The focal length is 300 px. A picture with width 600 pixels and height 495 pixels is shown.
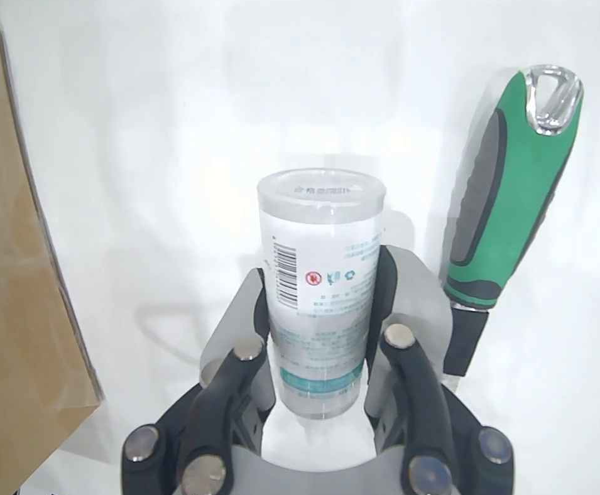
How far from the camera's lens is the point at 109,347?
8.08 inches

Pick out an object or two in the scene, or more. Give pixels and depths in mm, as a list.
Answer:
- white table (190, 83): 131 mm
- tube (322, 252): 88 mm
- green handle (512, 190): 91 mm

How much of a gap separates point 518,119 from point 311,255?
7.7cm

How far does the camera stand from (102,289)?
18.7 cm

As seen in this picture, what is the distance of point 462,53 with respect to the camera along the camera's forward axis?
102 mm

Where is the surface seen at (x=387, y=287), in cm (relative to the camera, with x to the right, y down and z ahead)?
(2.8, 1.4, 9.7)

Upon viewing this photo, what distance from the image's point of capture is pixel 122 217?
0.165 metres

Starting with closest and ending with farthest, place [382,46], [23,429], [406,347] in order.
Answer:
1. [406,347]
2. [382,46]
3. [23,429]

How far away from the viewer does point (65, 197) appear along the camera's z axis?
169mm

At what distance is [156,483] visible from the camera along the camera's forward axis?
63 mm

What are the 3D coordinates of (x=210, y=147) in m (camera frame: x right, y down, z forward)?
(-0.040, -0.043, 0.139)

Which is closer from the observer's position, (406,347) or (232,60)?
(406,347)

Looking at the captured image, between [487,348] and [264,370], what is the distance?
0.389 feet

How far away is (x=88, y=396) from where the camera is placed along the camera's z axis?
0.711 feet

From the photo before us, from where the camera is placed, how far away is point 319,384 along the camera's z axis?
0.351 feet

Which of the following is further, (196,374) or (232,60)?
(196,374)

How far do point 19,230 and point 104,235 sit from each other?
0.042 meters

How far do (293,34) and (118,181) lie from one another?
10.8cm
